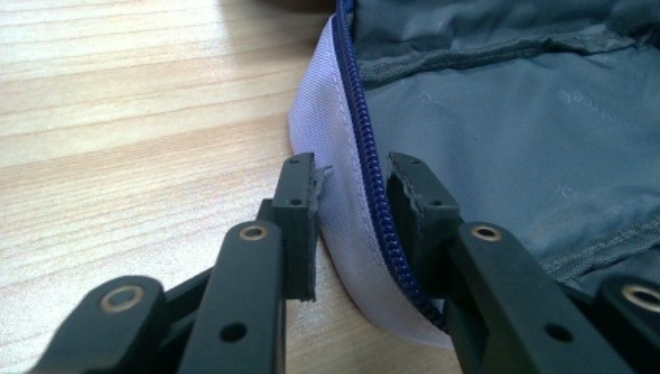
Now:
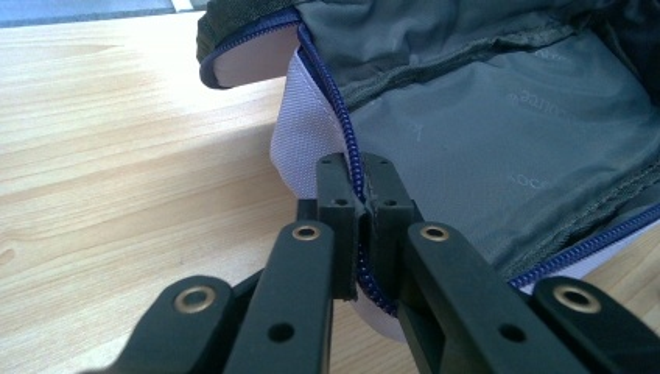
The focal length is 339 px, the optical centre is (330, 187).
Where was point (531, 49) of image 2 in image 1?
moved
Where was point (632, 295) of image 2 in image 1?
out of view
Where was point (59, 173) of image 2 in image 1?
out of view
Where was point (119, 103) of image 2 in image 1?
[42, 24]
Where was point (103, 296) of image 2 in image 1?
out of view
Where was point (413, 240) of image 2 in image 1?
on the gripper
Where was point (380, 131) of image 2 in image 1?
moved
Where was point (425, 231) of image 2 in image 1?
on the gripper
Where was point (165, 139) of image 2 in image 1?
[125, 109]
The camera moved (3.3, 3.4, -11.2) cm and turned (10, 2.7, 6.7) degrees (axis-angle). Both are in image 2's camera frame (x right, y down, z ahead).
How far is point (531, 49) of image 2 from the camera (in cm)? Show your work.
In image 1: it moved, so can't triangulate
Estimated depth: about 17.9 cm
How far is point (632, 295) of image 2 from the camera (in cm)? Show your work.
In image 1: out of view, so can't triangulate
Estimated depth: about 22.1 cm
